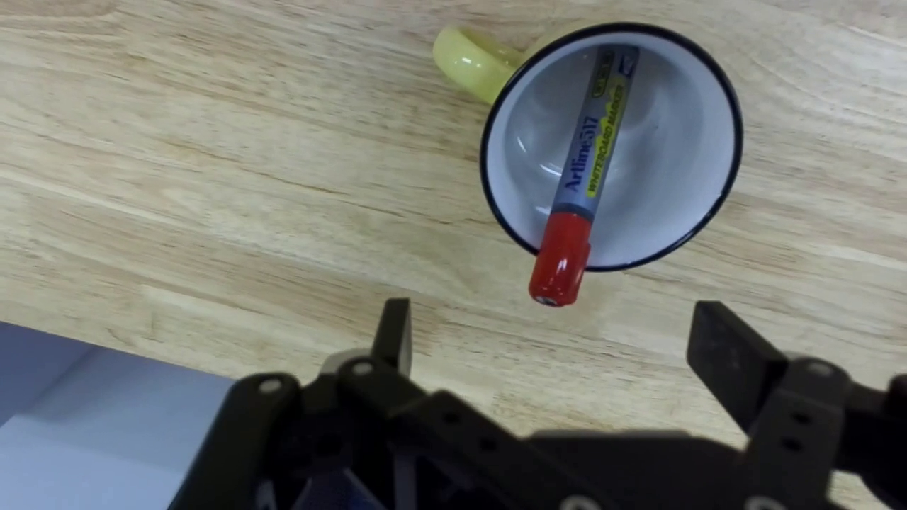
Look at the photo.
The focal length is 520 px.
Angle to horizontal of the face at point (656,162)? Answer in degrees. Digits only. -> 82
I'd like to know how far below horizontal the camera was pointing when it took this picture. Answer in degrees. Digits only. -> 60
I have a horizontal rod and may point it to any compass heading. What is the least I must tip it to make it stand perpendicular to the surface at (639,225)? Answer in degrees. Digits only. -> 13
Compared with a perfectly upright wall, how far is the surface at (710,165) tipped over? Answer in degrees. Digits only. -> 12
